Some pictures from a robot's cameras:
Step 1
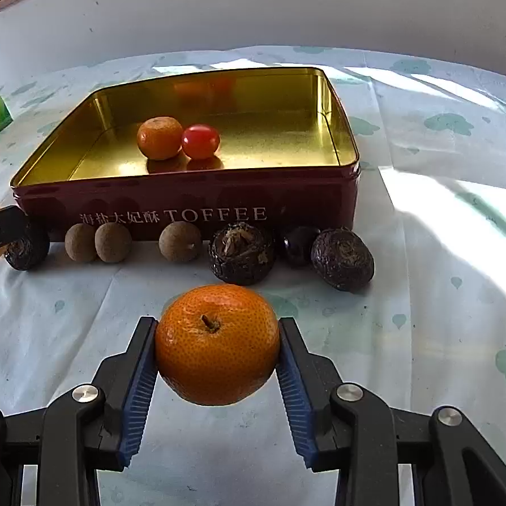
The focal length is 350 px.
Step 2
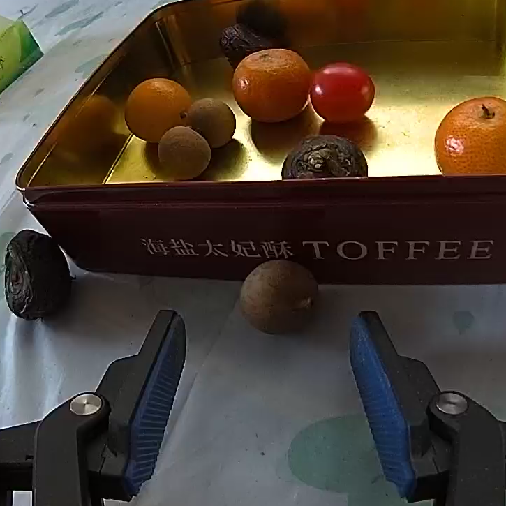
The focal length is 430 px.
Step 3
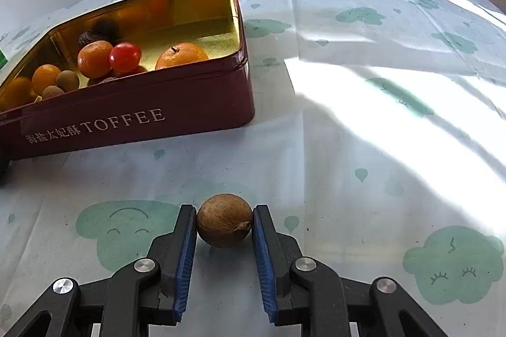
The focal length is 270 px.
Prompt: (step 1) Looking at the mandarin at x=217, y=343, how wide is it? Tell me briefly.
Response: The mandarin at x=217, y=343 has a width of 38 millimeters.

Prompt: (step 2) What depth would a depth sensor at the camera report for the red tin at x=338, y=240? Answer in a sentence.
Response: In camera coordinates, the red tin at x=338, y=240 has a depth of 131 millimeters.

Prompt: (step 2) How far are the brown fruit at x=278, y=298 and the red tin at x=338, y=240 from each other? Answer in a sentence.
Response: The Euclidean distance from the brown fruit at x=278, y=298 to the red tin at x=338, y=240 measures 26 millimeters.

